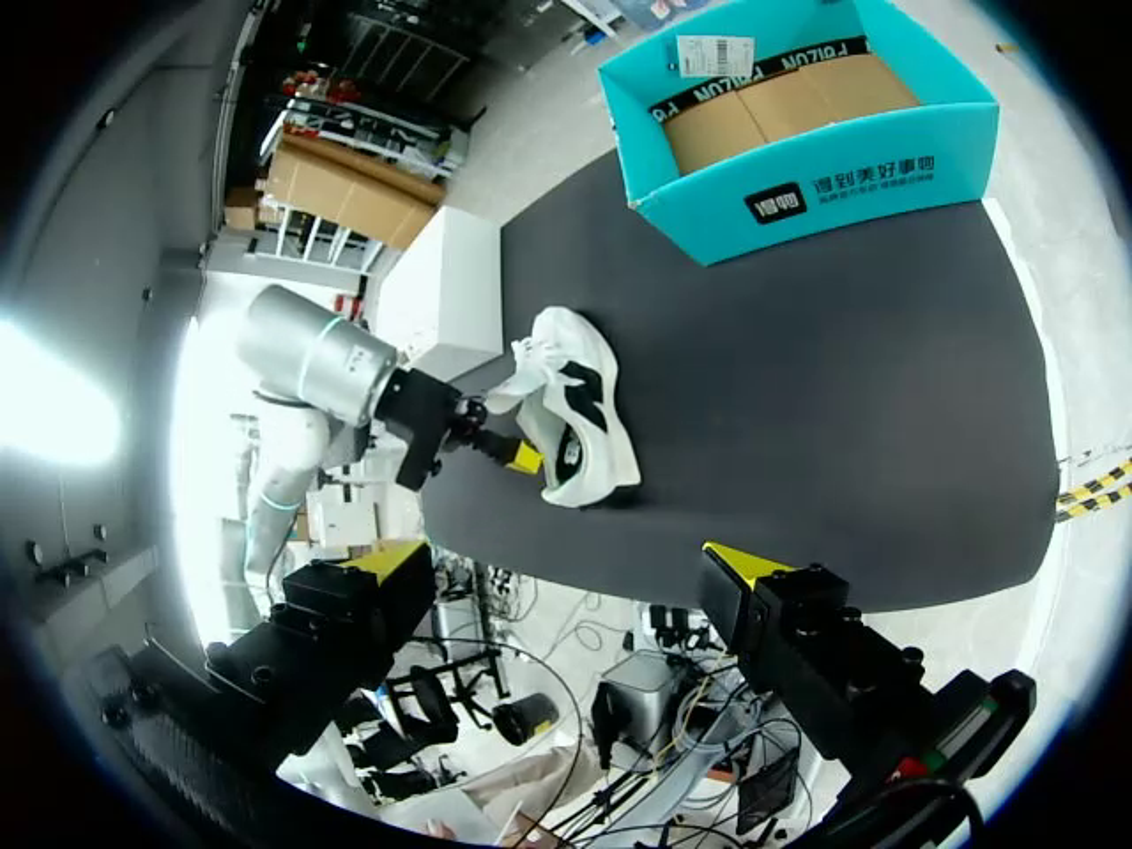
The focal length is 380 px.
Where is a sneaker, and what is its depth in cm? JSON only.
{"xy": [591, 425], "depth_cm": 44.1}
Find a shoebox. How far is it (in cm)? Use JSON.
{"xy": [816, 184], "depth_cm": 23.5}
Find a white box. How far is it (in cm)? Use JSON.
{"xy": [435, 292], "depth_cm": 60.4}
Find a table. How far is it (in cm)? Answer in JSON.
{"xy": [849, 390], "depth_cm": 29.5}
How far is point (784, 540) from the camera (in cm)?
33.3
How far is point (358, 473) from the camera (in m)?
3.474
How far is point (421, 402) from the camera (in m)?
0.353
